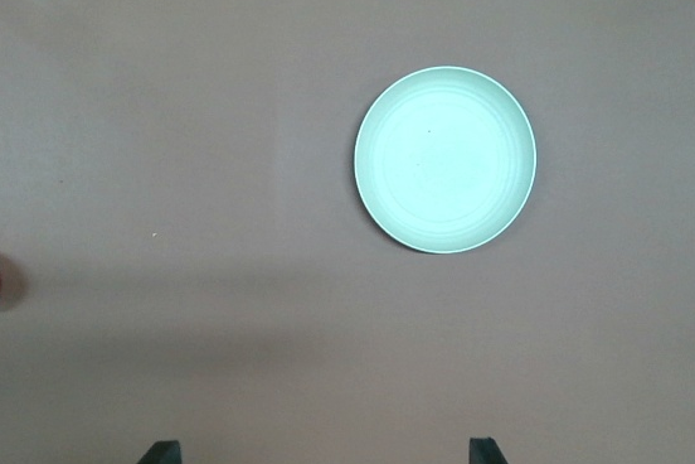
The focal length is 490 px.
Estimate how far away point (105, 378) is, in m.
0.641
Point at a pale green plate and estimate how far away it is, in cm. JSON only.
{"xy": [446, 155], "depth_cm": 61.8}
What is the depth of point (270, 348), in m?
0.643
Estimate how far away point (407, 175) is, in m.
0.618
